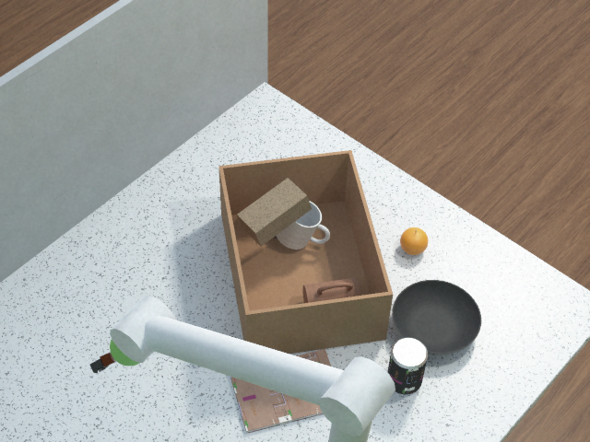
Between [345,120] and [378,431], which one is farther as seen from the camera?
[345,120]

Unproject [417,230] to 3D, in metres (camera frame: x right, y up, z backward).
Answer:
(0.274, -0.022, -2.429)

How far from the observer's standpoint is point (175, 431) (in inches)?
85.38

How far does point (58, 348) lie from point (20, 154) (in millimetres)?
418

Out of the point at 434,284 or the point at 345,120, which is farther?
the point at 345,120

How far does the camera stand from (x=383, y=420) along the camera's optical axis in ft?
7.197

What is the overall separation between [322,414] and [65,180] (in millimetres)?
756

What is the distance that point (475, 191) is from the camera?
365.5 centimetres

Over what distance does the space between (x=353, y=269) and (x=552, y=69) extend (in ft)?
6.351

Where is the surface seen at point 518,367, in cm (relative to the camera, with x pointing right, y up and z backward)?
(47.0, -30.9, -227.7)

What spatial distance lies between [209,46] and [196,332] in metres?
1.056

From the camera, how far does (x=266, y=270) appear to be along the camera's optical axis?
242.0cm

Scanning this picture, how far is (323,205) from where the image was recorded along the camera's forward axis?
254.0cm

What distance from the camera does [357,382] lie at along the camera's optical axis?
1.454m

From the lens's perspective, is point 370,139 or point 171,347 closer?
point 171,347

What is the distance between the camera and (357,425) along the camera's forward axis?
1.449 metres

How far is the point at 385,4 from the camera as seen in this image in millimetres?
4255
